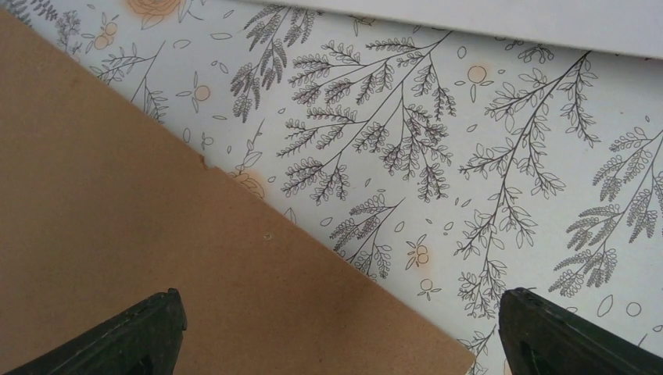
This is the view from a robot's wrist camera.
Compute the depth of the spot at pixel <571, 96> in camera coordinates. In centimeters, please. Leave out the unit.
16
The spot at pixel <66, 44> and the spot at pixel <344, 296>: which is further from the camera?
spot at pixel <66, 44>
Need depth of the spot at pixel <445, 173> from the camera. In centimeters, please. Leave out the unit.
17
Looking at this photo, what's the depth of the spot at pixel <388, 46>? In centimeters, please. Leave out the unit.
18
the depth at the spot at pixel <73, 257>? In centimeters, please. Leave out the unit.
19
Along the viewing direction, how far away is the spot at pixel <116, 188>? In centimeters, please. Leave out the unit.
19
